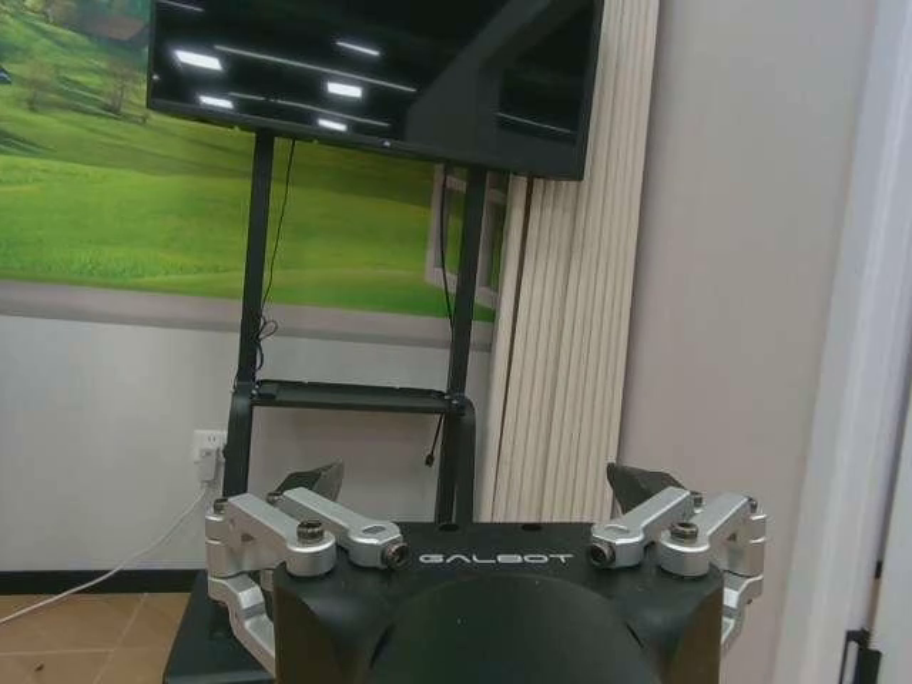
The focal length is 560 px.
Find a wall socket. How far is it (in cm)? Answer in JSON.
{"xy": [207, 441], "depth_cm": 141.6}
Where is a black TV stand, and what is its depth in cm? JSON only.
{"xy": [254, 392], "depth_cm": 124.0}
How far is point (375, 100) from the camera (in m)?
1.196
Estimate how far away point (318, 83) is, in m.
1.160
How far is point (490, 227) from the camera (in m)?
1.506
